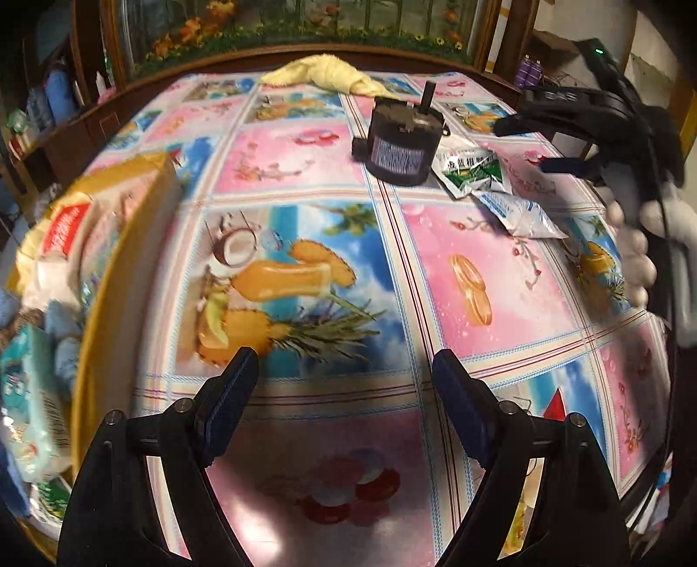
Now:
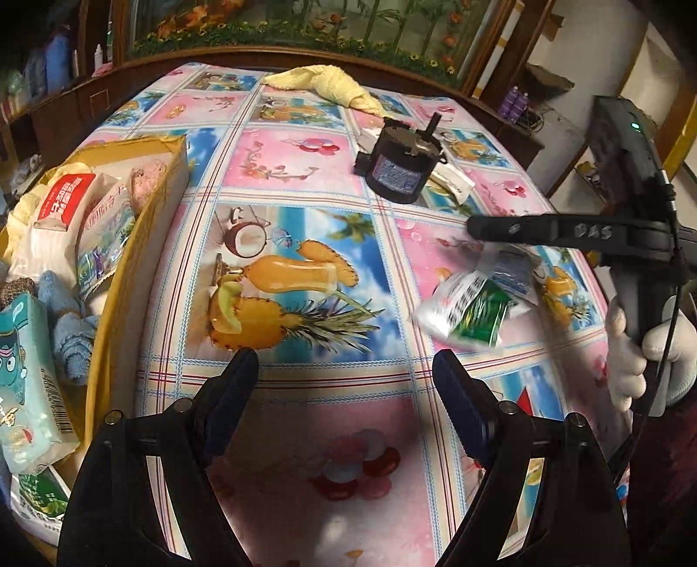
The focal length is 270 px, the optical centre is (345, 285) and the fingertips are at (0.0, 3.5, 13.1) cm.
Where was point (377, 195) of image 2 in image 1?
[379, 181]
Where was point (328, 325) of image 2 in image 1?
[320, 333]
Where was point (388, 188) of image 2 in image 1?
[389, 171]
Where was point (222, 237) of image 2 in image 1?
[212, 248]
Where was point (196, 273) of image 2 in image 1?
[185, 287]
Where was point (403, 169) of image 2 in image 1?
[401, 148]
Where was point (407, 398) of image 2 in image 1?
[411, 413]
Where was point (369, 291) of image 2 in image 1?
[368, 290]
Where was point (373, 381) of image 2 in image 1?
[371, 395]
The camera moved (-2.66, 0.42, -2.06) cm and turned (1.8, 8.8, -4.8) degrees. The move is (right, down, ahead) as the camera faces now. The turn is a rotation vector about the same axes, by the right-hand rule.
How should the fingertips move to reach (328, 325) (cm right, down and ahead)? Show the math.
Same point in image 1: (320, 333)
Lens distortion: small
Without the rotation = (320, 333) rotated by (-1.8, -8.8, 4.8) degrees = (273, 339)
Shift in x = 273 - 328 = -55 px
Pixels from centre = 273 - 345 = -72 px
Depth = (focal length * move right - pixels from centre * move ahead) / shift = (270 * (-2.66) - (-72) * (-2.06)) / (-55) = (-718.2 - 148.32) / (-55) = -866.52 / (-55) = 15.8 cm
Right of the camera = (x - centre x) * depth / focal length = (328 - 345) * 15.8 / 270 = -1.0 cm
Down from the camera = (y - centre y) * depth / focal length = (325 - 285) * 15.8 / 270 = 2.3 cm
From the fingertips = (right, down, depth) - fingertips = (-1.0, 2.3, 15.8) - (0.0, 3.5, 13.1) = (-1.0, -1.2, 2.7) cm
Between the fingers? no
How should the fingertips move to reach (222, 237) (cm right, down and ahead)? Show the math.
Same point in image 1: (212, 248)
Lens distortion: small
Without the rotation = (212, 248) rotated by (-1.8, -8.8, 4.8) degrees = (160, 240)
Shift in x = 160 - 222 = -62 px
Pixels from centre = 160 - 345 = -185 px
Depth = (focal length * move right - pixels from centre * move ahead) / shift = (270 * (-2.66) - (-185) * (-2.06)) / (-62) = (-718.2 - 381.1) / (-62) = -1099.3 / (-62) = 17.7 cm
Right of the camera: about -8.8 cm
Down from the camera: about -3.4 cm
From the fingertips = (right, down, depth) - fingertips = (-8.8, -3.4, 17.7) - (0.0, 3.5, 13.1) = (-8.8, -6.9, 4.6) cm
Between the fingers? no
